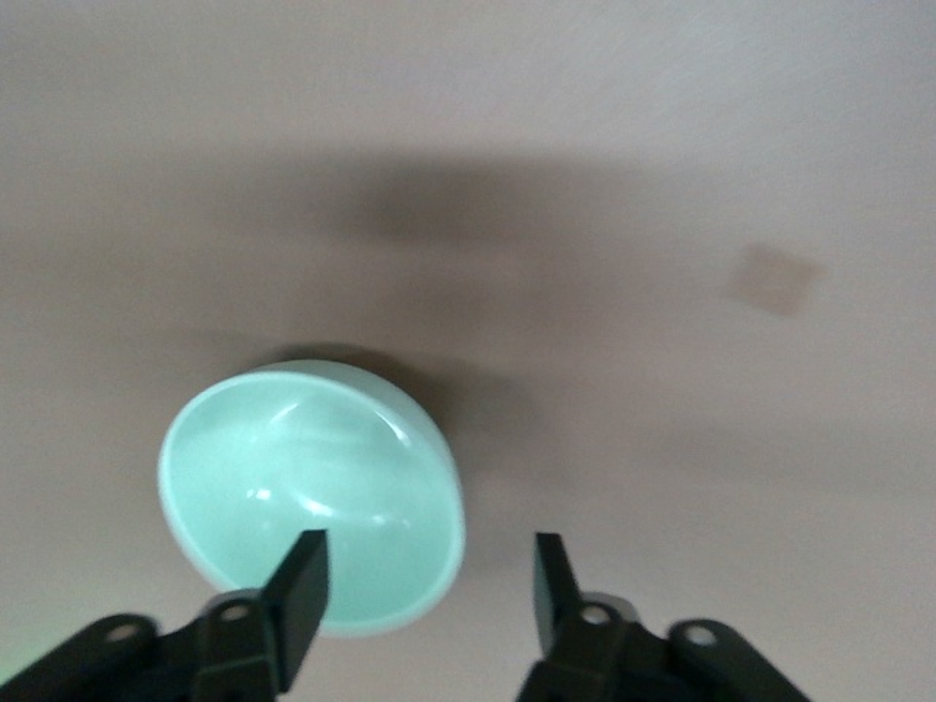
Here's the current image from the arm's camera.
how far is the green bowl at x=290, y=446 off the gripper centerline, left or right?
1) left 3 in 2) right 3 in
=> 1
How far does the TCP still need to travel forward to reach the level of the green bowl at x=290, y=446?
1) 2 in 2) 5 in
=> 2
